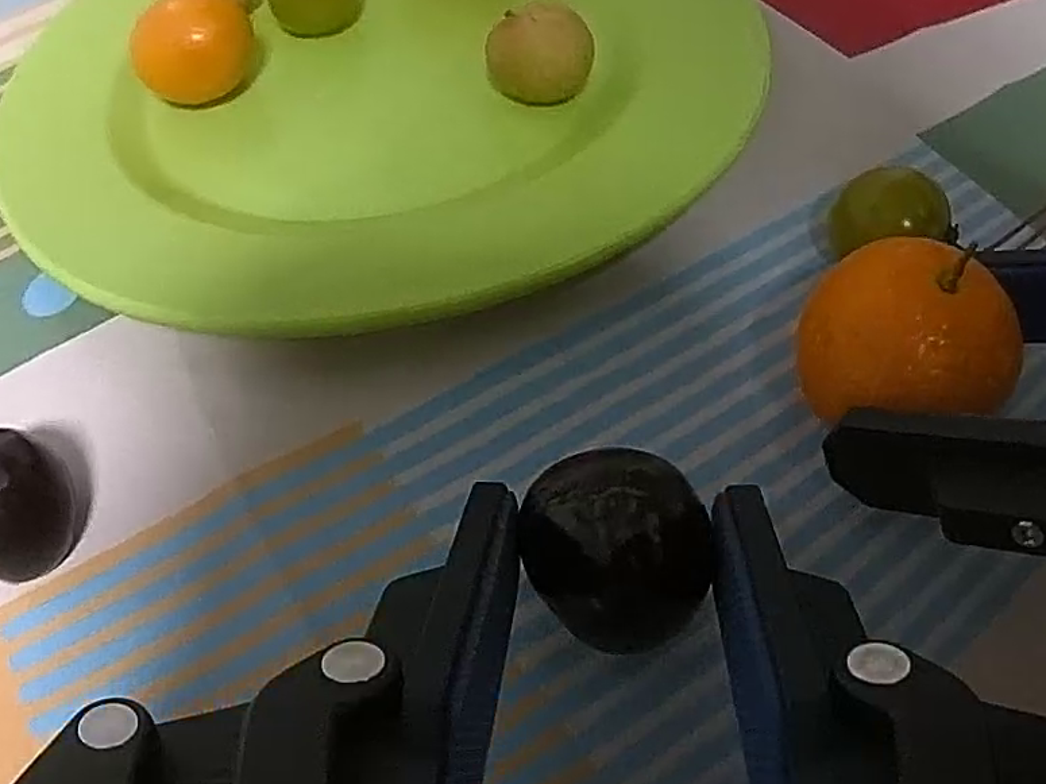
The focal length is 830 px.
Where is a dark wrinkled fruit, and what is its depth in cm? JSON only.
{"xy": [618, 564], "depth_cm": 10.5}
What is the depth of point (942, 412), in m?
0.126
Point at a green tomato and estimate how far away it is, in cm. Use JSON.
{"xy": [888, 207], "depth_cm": 16.9}
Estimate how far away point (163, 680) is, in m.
0.114
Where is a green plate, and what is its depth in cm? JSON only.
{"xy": [409, 220], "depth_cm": 17.5}
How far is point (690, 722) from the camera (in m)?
0.120
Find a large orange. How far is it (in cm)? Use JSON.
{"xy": [909, 328], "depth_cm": 12.5}
